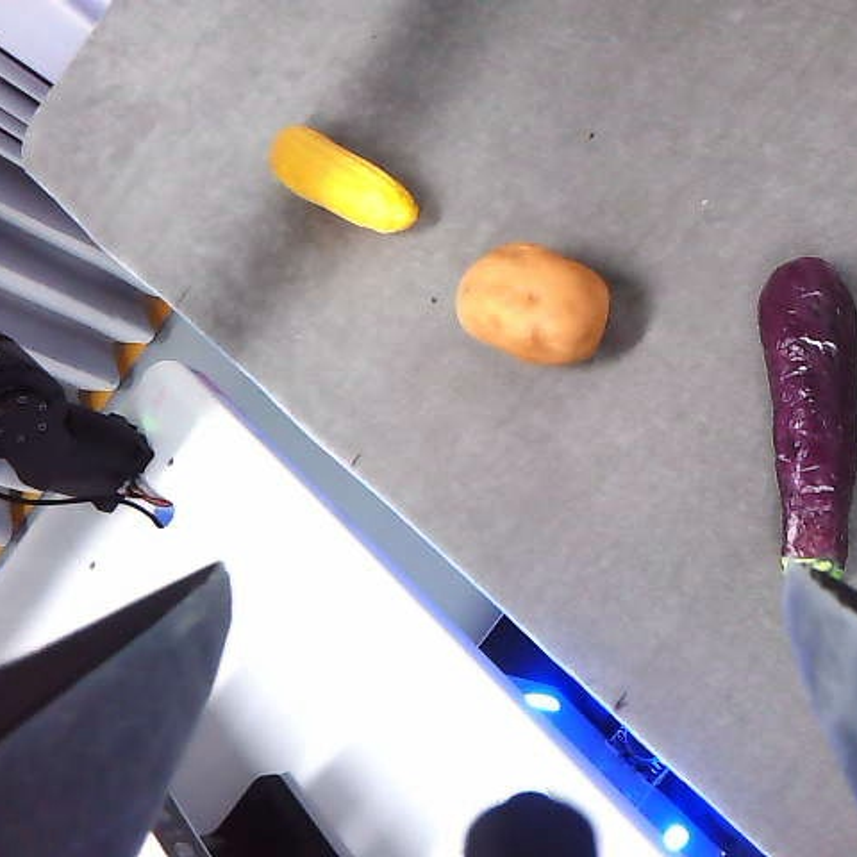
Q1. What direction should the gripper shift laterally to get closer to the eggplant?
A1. right

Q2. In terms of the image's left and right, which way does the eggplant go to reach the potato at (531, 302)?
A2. left

